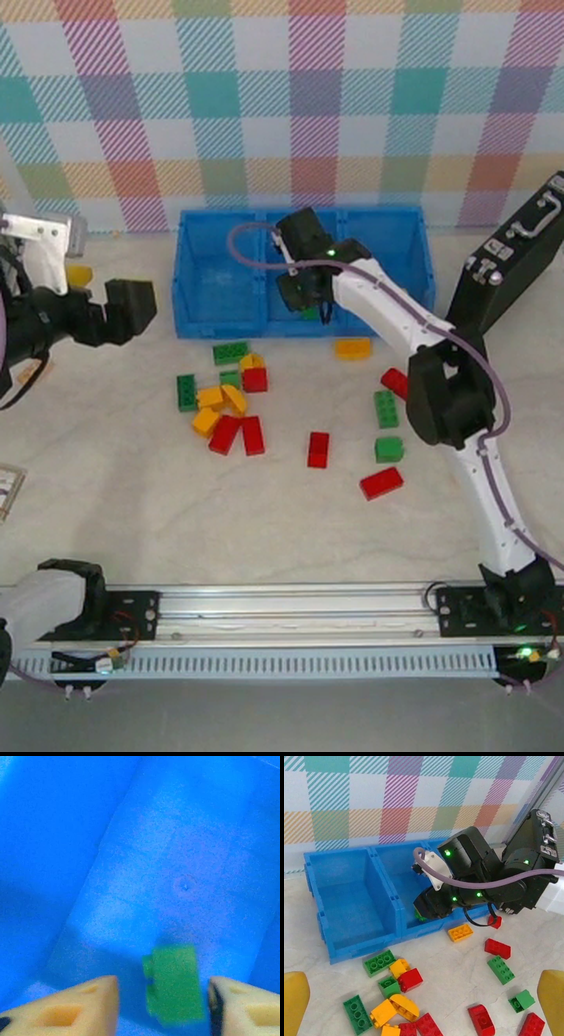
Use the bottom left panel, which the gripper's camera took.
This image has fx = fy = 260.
### What advance is still needed to bring the fingertips level with the green brick at 174,983?
[a] 15 millimeters
[b] 9 millimeters
[c] 26 millimeters
c

### Need the left-right offset of the green brick at 174,983 wrt the fingertips. Give it in millimetres.
6 millimeters to the right

